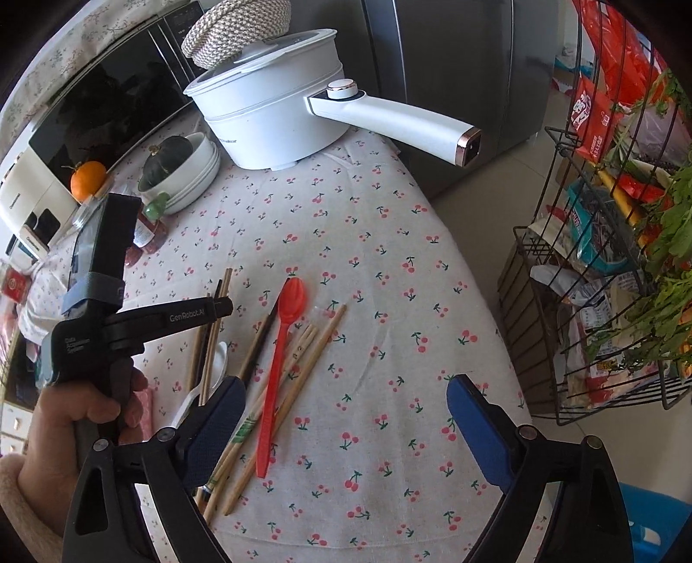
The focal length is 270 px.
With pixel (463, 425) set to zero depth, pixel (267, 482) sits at 4 inches.
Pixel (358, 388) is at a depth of 8 inches.
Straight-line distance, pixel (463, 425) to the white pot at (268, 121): 14 inches.
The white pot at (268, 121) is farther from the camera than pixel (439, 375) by 3 inches.
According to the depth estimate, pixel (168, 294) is 12 inches from the camera.
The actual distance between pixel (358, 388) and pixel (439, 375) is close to 3 inches.
